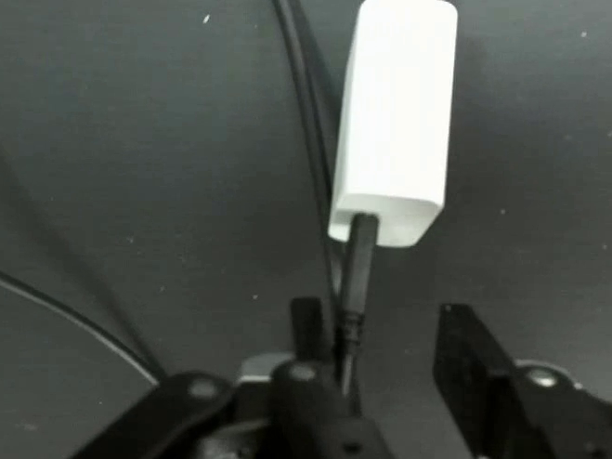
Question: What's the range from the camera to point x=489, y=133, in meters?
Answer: about 0.213 m

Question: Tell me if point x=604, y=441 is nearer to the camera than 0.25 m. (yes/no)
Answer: yes

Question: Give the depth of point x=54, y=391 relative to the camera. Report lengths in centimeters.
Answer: about 28.4 cm

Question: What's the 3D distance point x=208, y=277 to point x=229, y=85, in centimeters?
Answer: about 7.1 cm

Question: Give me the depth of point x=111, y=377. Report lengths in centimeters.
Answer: about 27.7 cm

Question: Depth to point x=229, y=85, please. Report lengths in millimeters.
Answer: about 224 mm

